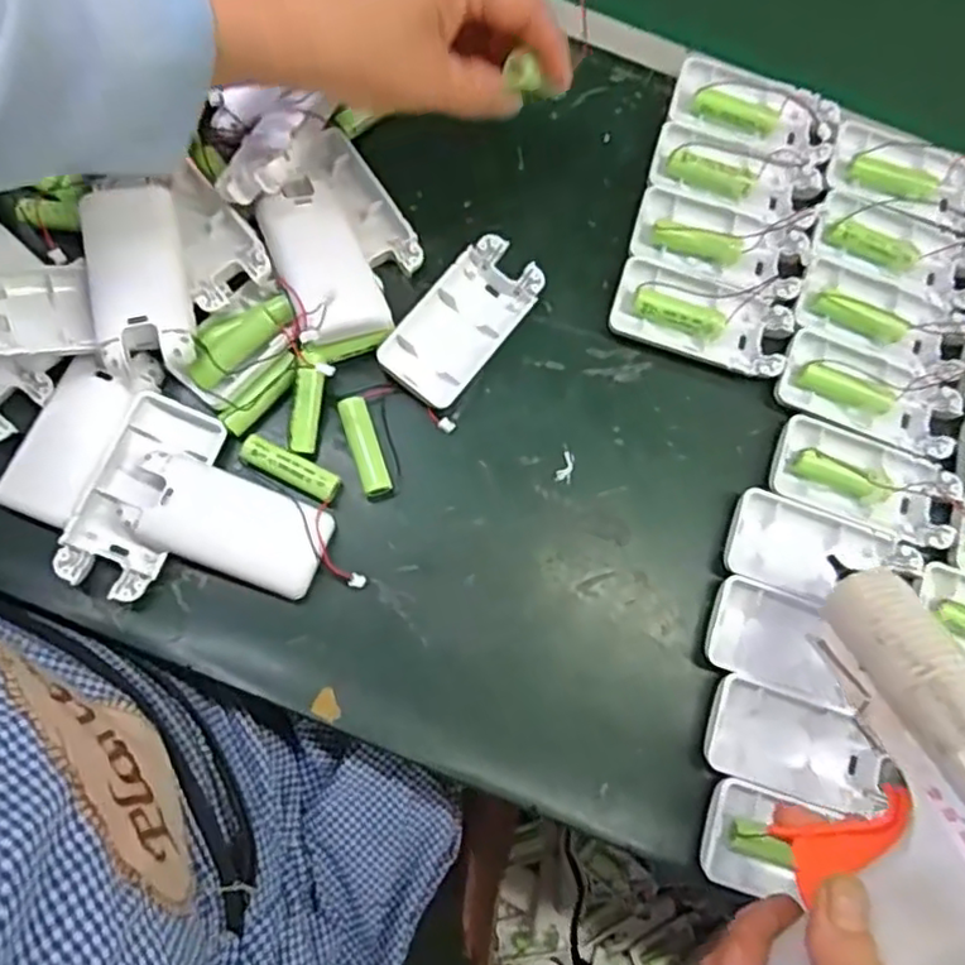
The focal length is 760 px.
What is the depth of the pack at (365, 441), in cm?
37.8
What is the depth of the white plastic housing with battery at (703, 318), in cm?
40.8
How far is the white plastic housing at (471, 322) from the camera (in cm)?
39.8
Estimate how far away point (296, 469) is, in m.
0.367
